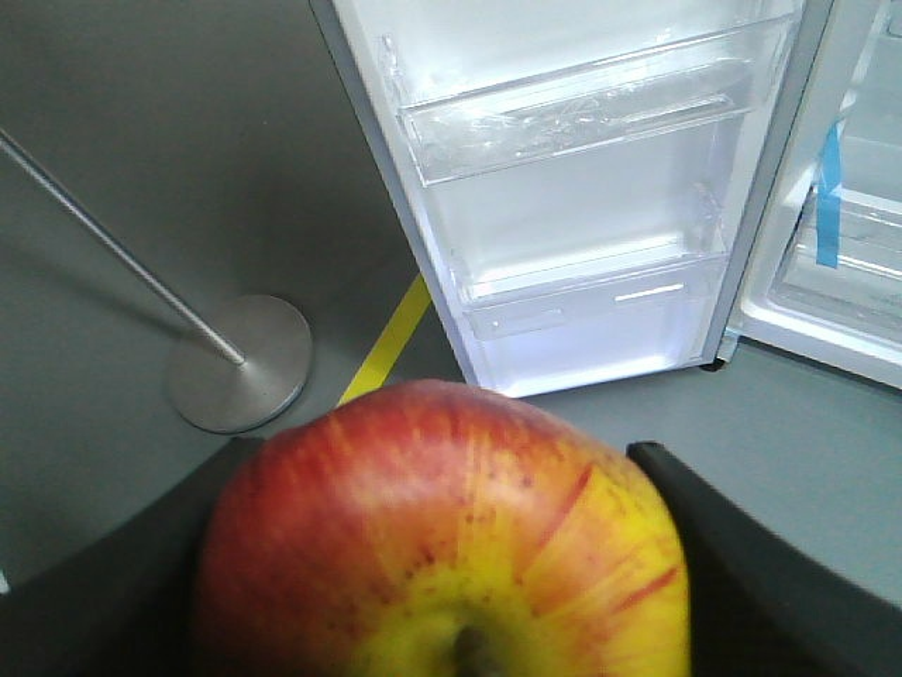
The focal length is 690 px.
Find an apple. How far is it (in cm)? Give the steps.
Location: (437, 529)
Opposite edges: (207, 528), (674, 528)
Size in the image = 674 - 207 = 467 px
Physical size: about 6.1 cm
Depth = focal length * physical size / size in the image = 690 * 6.1 / 467 = 9.0 cm
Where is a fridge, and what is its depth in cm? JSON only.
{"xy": [637, 184], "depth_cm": 69.9}
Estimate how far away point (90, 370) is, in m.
1.394
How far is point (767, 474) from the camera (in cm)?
104.5
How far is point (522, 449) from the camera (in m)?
0.090
